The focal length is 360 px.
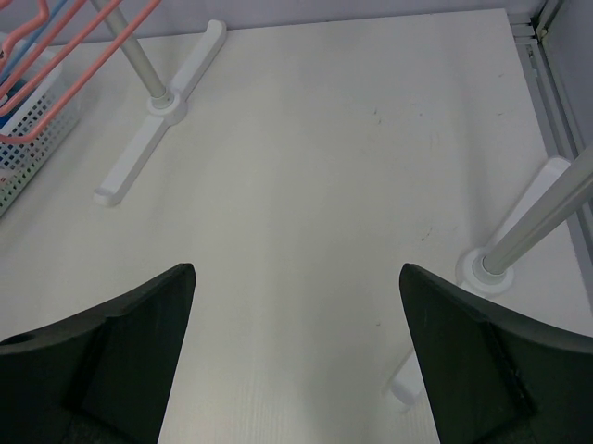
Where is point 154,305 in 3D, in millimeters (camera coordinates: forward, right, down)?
(109, -44, 24)

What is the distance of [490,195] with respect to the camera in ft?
1.558

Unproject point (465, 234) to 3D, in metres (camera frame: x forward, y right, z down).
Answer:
(0.458, 0.210, 0.011)

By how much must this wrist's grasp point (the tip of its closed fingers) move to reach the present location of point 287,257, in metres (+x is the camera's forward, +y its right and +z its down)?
(0.321, -0.014, 0.021)

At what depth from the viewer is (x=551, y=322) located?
40.8 centimetres

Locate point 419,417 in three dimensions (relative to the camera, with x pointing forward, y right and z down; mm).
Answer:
(385, 127, 205)

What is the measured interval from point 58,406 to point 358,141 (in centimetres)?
50.4

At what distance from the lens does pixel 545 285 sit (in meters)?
0.424

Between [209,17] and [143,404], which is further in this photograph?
[209,17]

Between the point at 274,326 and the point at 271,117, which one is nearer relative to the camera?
the point at 274,326

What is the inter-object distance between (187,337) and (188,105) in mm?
366

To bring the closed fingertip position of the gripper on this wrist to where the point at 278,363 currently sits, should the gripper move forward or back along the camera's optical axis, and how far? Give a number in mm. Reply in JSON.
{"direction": "forward", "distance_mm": 271}

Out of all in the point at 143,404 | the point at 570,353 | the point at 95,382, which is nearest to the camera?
the point at 570,353

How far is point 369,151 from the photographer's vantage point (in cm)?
52.1

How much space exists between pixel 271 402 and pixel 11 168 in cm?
49.7

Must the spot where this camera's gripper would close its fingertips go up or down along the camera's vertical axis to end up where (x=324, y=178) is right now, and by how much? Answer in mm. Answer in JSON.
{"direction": "up", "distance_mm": 87}

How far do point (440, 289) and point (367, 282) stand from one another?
0.343 metres

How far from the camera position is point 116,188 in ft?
1.703

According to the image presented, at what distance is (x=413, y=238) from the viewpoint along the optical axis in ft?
1.519

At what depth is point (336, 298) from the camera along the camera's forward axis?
444mm

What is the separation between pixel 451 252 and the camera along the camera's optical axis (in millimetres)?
451

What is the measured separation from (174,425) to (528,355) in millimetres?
436

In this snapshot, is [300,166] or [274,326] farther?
[300,166]

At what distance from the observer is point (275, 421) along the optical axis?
39.8 cm

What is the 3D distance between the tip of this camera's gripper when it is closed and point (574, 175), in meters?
0.204

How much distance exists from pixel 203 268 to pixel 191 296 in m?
0.339

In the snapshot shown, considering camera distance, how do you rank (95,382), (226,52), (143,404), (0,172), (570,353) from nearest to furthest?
(570,353) → (95,382) → (143,404) → (0,172) → (226,52)
